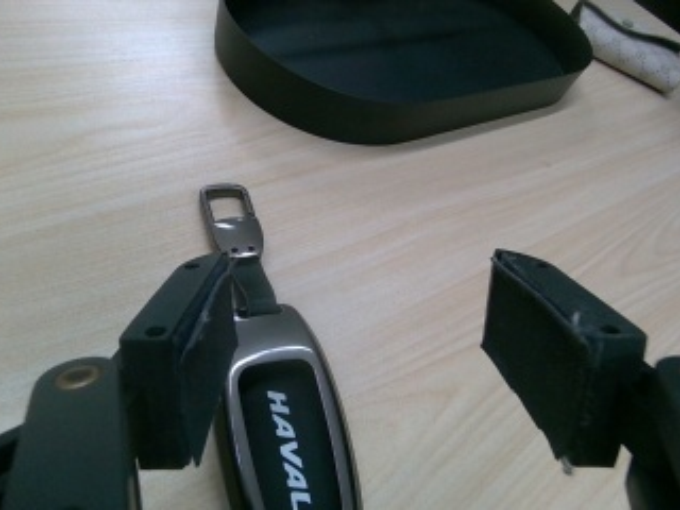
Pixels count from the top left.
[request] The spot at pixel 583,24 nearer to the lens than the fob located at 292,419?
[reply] No.
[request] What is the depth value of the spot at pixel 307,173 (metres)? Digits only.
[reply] 0.225
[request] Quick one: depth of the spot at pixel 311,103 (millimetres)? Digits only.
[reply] 228
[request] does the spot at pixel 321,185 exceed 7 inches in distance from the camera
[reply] Yes.
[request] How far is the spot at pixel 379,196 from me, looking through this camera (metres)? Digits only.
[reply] 0.231
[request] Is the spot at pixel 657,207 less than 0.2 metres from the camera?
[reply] No.
